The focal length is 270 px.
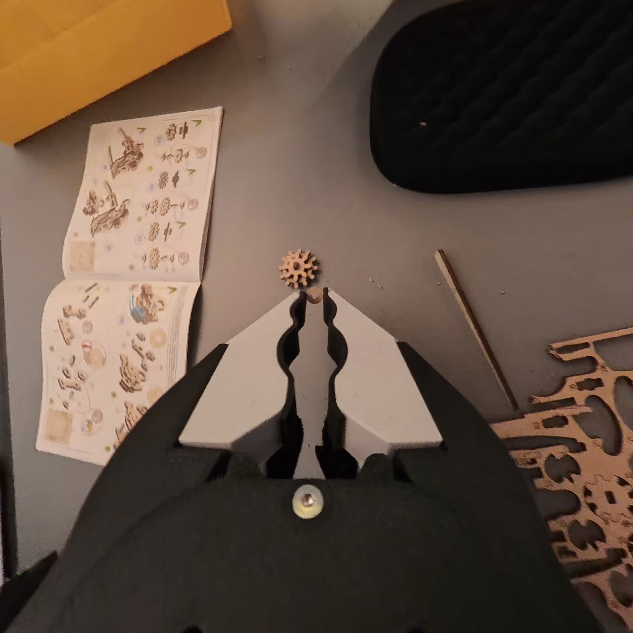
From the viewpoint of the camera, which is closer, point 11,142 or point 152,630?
point 152,630

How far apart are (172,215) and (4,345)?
211 mm

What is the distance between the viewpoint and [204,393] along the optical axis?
0.077 meters

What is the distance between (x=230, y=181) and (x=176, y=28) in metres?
0.138

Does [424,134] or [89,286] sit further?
[89,286]

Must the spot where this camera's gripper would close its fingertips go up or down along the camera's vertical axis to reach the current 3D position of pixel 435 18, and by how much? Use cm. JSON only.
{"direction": "up", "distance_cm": 18.2}

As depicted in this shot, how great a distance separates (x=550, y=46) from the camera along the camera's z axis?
0.158 m

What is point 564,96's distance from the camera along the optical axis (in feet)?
0.502

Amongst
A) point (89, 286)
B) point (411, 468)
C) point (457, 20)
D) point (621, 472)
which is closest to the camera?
point (411, 468)

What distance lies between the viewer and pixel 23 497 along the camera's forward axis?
227 millimetres

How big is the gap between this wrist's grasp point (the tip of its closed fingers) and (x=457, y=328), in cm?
9.5

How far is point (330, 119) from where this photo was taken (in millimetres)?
206

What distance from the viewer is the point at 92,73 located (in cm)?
23.7

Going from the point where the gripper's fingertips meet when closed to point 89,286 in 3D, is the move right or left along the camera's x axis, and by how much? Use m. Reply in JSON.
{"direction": "left", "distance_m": 0.197}

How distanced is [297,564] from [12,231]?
39.7 centimetres

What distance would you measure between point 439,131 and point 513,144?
0.141 ft

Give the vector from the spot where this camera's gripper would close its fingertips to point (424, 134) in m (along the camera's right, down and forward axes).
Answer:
(0.069, -0.102, 0.017)

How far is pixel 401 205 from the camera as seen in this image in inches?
7.33

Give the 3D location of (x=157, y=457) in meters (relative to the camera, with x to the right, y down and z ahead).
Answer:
(-0.037, 0.033, 0.062)

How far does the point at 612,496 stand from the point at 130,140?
432 millimetres

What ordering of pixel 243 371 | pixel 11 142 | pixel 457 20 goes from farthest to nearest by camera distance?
pixel 11 142 > pixel 457 20 > pixel 243 371

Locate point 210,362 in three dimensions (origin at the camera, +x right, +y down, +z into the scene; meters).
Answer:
(-0.035, 0.015, 0.088)

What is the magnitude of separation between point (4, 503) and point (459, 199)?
444 millimetres

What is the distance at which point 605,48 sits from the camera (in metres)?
0.151

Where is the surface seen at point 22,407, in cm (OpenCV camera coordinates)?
(-26.4, 8.2, 23.9)

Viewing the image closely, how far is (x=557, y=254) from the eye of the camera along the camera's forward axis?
0.162 m

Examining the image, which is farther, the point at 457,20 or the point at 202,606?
the point at 457,20
